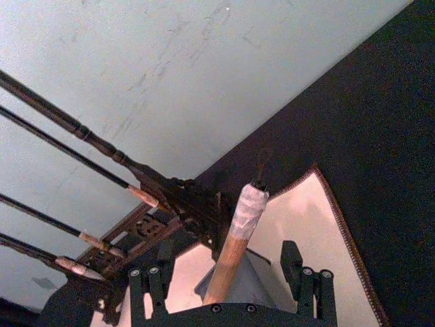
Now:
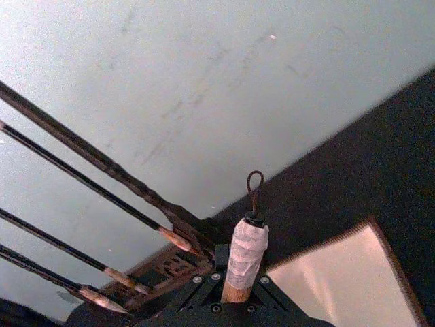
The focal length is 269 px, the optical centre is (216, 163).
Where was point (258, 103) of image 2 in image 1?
[218, 73]
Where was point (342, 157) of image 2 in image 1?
[295, 120]
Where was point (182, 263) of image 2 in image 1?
[153, 223]
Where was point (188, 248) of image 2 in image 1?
[156, 205]
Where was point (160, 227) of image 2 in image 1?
[129, 186]
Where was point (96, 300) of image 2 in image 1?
[73, 268]
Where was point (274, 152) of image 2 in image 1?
[237, 121]
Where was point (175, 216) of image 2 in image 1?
[142, 175]
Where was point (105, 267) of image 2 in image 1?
[80, 232]
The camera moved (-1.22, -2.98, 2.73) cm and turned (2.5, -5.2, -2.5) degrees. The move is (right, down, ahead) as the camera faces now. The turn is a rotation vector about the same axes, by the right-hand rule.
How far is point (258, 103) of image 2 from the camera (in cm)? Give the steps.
Same point in image 1: (218, 73)
Lens distortion: small
Corrected for the turn = (218, 73) rotated by (-2.5, 5.2, 2.5) degrees = (246, 86)
Parallax in y = 86 − 103 = -17 px
Pixels from centre = 86 − 163 = -77 px
Depth = (focal length × move down − pixels from centre × move ahead) / parallax = (269 × (-2.98) − (-77) × 2.73) / (-17) = (-801.62 − (-210.21)) / (-17) = -591.41 / (-17) = 34.8 cm
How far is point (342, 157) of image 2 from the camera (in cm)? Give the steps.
Same point in image 1: (295, 120)
Lens distortion: small
Corrected for the turn = (295, 120) rotated by (-2.5, 5.2, 2.5) degrees = (323, 135)
Parallax in y = 135 − 157 = -22 px
Pixels from centre = 135 − 163 = -28 px
Depth = (focal length × move down − pixels from centre × move ahead) / parallax = (269 × (-2.98) − (-28) × 2.73) / (-22) = (-801.62 − (-76.44)) / (-22) = -725.18 / (-22) = 33.0 cm
